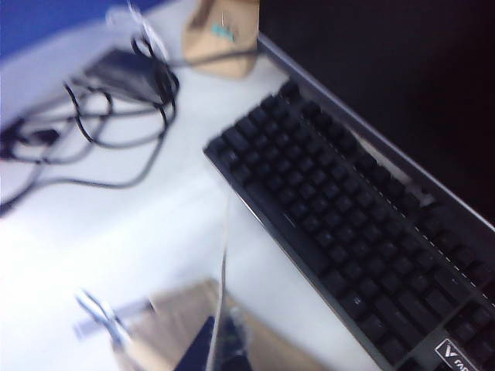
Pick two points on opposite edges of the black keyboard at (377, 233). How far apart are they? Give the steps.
Actual size ~ 13.0 cm
Edges: (315, 286), (417, 201)
Size in the image = sqrt((417 - 315)**2 + (286 - 201)**2) = 133 px
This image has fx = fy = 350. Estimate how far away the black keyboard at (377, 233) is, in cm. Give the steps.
Depth = focal length * actual size / size in the image = 350 * 13.0 / 133 = 34.2 cm
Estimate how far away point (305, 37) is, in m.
0.256
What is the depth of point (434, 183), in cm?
25.0
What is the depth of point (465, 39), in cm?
16.7
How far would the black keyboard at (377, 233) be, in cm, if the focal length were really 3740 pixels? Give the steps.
Depth = focal length * actual size / size in the image = 3740 * 13.0 / 133 = 365.6 cm
